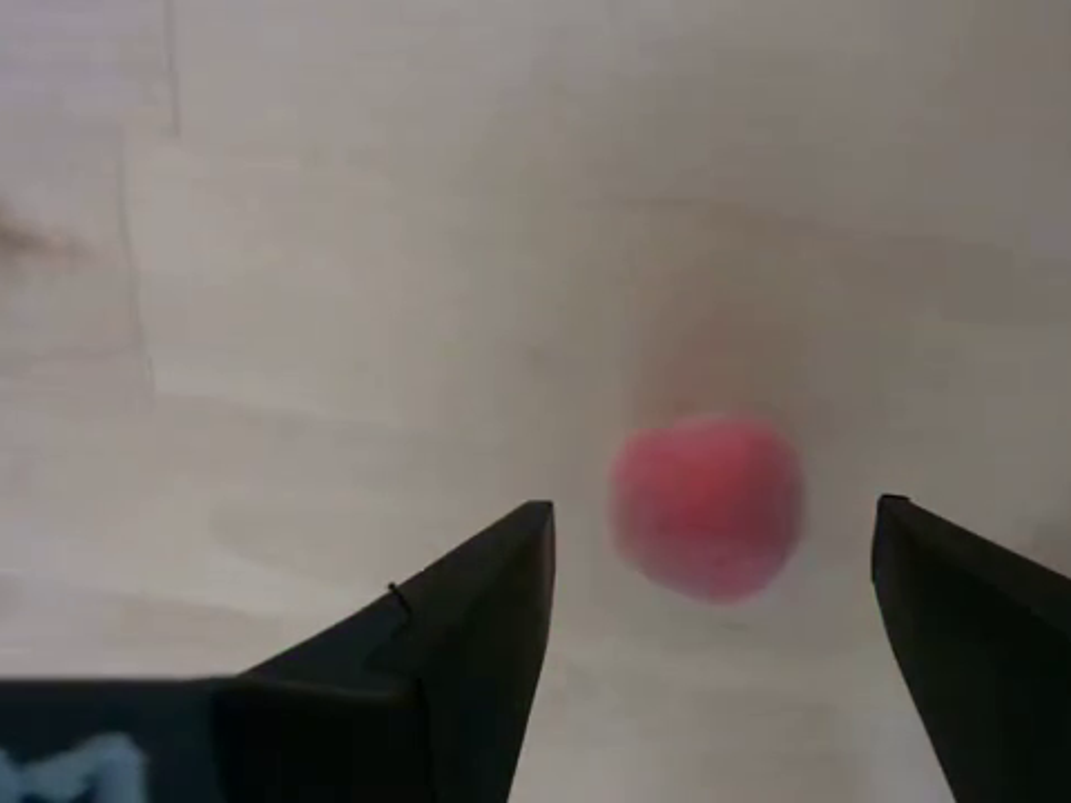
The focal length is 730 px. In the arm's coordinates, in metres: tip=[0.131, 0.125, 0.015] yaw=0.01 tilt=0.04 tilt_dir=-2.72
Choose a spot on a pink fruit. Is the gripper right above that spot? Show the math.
Pink fruit: at (706, 471)
Where the gripper would land: (701, 443)
Offset right in the picture ≈ 0.001 m
Offset up in the picture ≈ -0.006 m
Picture right, in the arm's axes = (cos(yaw), sin(yaw)) = (cos(0.01), sin(0.01)) = (1.000, 0.010)
Picture up, in the arm's axes = (-sin(yaw), cos(yaw)) = (-0.010, 1.000)
Move = offset right * picture right + offset up * picture up = 0.001 * (1.000, 0.010) + (-0.006) * (-0.010, 1.000) = (0.001, -0.006) m
New position = tip + move = (0.131, 0.125) + (0.001, -0.006) = (0.132, 0.119) m
Distance to move = sqrt(0.001^2 + (-0.006)^2) = 0.006 m
Lined up (within 0.02 m)? 0.006 < 0.02, so yes
